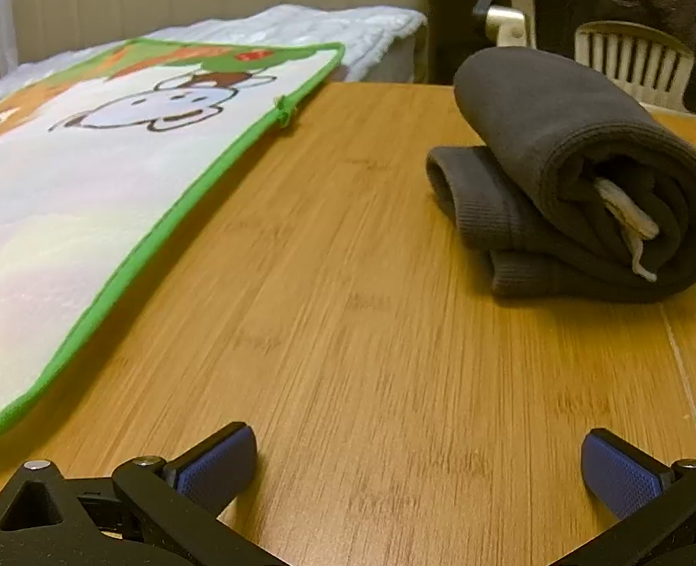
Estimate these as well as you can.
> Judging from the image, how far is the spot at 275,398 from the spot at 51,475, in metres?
They're about 0.111 metres apart.
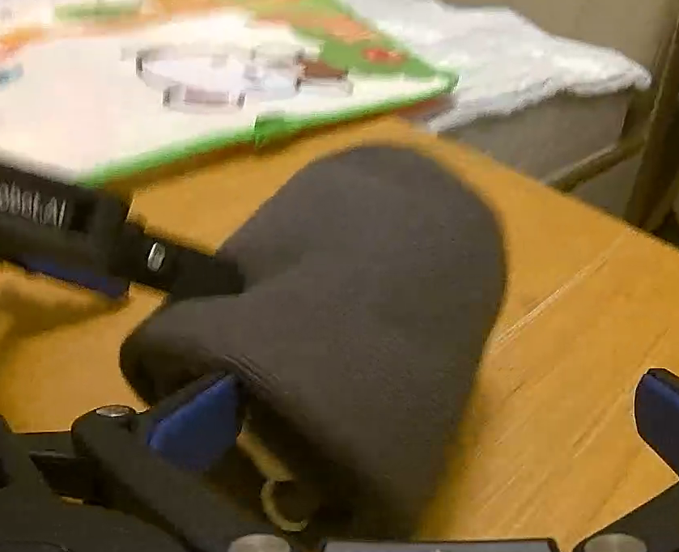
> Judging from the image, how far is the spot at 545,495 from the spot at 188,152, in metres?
They're about 0.312 metres apart.
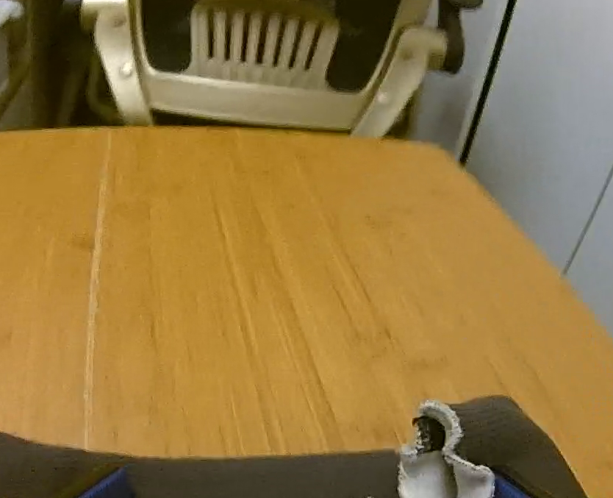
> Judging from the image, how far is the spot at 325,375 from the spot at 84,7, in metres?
They're about 0.697 metres apart.
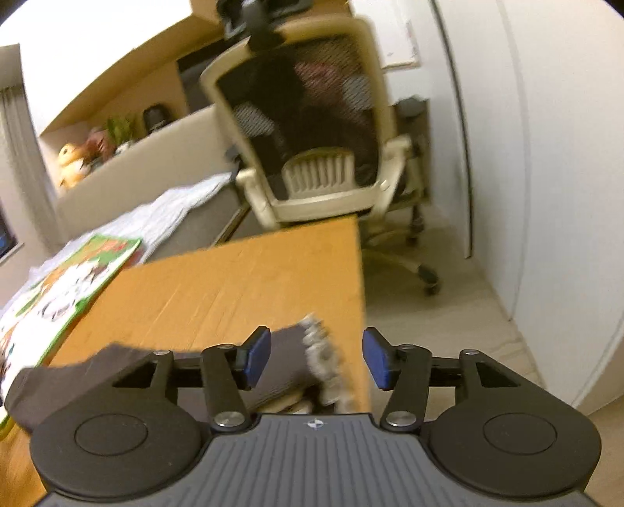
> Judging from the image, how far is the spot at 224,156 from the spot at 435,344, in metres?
They're about 1.164 metres apart.
